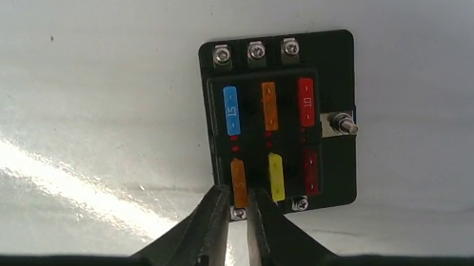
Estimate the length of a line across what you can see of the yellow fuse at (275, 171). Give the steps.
Physical span: about 2.1 cm
Edge pixels: (274, 153), (278, 201)
Apparent span = sqrt((278 - 274)^2 + (201 - 153)^2) = 48 px
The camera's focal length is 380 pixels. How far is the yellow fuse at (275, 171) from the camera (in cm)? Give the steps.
Distance = focal length * physical span / apparent span = 380 * 2.1 / 48 = 16.6 cm
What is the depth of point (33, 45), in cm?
15.5
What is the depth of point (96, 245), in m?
0.180
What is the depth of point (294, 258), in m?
0.077
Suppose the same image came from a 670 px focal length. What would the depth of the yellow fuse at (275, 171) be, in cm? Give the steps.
Distance = focal length * physical span / apparent span = 670 * 2.1 / 48 = 29.3 cm
